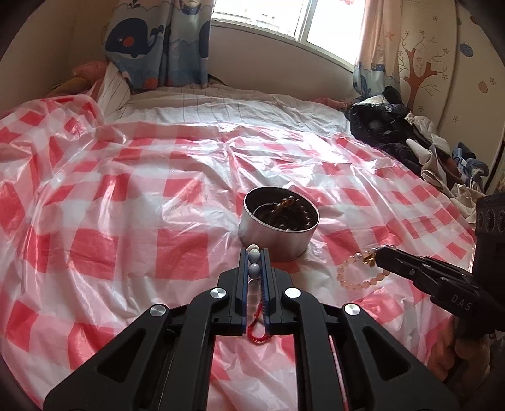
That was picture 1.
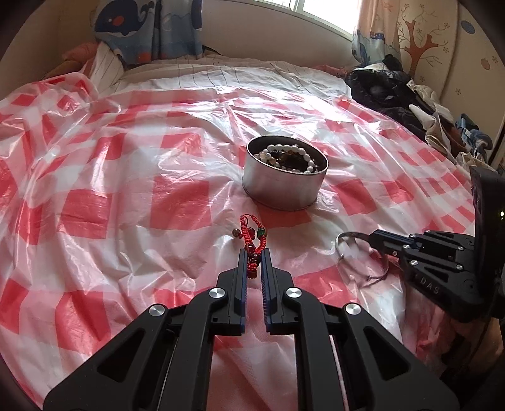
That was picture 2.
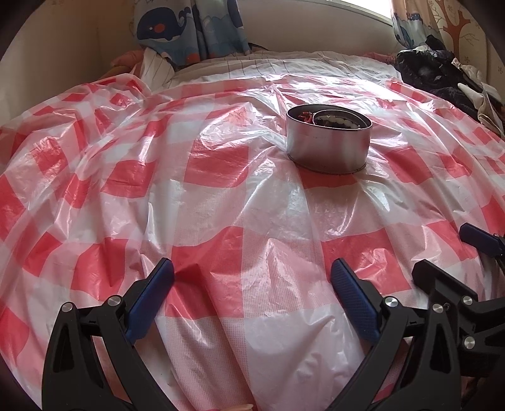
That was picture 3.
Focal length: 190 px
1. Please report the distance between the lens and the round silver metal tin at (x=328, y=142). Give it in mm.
164mm
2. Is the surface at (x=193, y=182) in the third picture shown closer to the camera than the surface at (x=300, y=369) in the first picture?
No
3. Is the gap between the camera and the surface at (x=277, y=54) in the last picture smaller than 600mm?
No
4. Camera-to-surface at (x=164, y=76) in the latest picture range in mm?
585mm
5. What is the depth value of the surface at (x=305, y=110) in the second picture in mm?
469mm
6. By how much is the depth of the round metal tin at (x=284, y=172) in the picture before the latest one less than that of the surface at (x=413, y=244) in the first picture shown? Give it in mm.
58mm
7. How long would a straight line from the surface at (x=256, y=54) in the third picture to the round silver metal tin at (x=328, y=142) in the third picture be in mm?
892mm
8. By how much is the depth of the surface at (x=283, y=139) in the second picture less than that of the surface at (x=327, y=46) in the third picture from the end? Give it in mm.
709mm
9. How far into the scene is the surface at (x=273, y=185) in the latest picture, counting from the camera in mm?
162mm
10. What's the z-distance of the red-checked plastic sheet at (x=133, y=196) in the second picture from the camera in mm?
159mm
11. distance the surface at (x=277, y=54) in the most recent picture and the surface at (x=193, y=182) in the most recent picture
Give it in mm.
948mm
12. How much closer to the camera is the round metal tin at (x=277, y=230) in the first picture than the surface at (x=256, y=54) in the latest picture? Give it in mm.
538mm
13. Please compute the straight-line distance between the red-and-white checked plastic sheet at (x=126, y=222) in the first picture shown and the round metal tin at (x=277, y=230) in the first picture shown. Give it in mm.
176mm
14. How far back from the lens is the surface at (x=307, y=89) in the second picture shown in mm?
679mm
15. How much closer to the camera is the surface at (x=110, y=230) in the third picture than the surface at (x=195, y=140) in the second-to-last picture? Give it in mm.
118mm
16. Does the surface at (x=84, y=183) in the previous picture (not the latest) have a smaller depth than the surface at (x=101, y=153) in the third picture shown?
Yes
